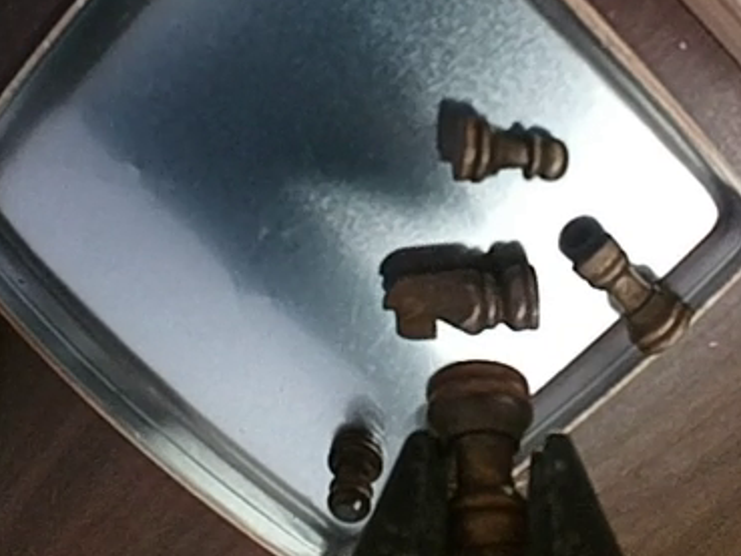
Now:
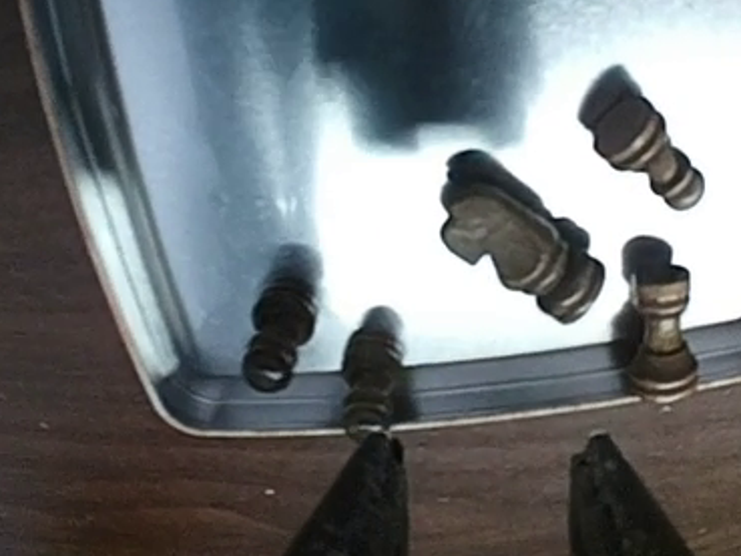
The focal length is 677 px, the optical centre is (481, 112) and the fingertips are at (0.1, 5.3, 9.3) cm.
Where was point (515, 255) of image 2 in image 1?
[452, 306]
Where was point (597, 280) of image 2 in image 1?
[529, 284]
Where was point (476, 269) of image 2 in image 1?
[442, 336]
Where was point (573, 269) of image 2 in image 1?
[506, 287]
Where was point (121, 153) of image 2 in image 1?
[180, 414]
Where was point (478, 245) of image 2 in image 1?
[426, 318]
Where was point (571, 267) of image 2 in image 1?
[503, 286]
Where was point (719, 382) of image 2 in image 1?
[713, 298]
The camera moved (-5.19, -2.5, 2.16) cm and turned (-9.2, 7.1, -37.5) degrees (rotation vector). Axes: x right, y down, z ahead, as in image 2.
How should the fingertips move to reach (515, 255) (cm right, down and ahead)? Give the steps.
Match in image 1: (452, 306)
Lens distortion: small
With the camera's turn undone = (452, 306) rotated by (9.2, -7.1, 37.5) degrees = (297, 120)
Shift in x = 297 − 515 = -218 px
Pixels from centre = 297 − 481 = -184 px
Depth = (focal length × move right − pixels from centre × move ahead) / shift = (677 × (-5.19) − (-184) × 2.16) / (-218) = (-3513.63 − (-397.44)) / (-218) = -3116.19 / (-218) = 14.3 cm
Right of the camera = (x − centre x) × depth / focal length = (515 − 481) × 14.3 / 677 = 0.7 cm
Down from the camera = (y − centre y) × depth / focal length = (255 − 112) × 14.3 / 677 = 3.0 cm
Offset = (right, down, depth) − fingertips = (0.7, 3.0, 14.3) − (0.1, 5.3, 9.3) = (0.6, -2.3, 5.0) cm
Is that point where the fingertips would close? no
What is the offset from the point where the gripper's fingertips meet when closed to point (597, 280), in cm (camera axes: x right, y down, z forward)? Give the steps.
Match in image 1: (529, 284)
Lens distortion: small
With the camera's turn undone = (529, 284) rotated by (9.2, -7.1, 37.5) degrees = (372, 148)
Shift in x = 372 − 597 = -225 px
Pixels from centre = 372 − 481 = -109 px
Depth = (focal length × move right − pixels from centre × move ahead) / shift = (677 × (-5.19) − (-109) × 2.16) / (-225) = (-3513.63 − (-235.44)) / (-225) = -3278.19 / (-225) = 14.6 cm
Right of the camera = (x − centre x) × depth / focal length = (597 − 481) × 14.6 / 677 = 2.5 cm
Down from the camera = (y − centre y) × depth / focal length = (280 − 112) × 14.6 / 677 = 3.6 cm
Offset = (right, down, depth) − fingertips = (2.5, 3.6, 14.6) − (0.1, 5.3, 9.3) = (2.4, -1.7, 5.3) cm
Is that point where the fingertips would close? no
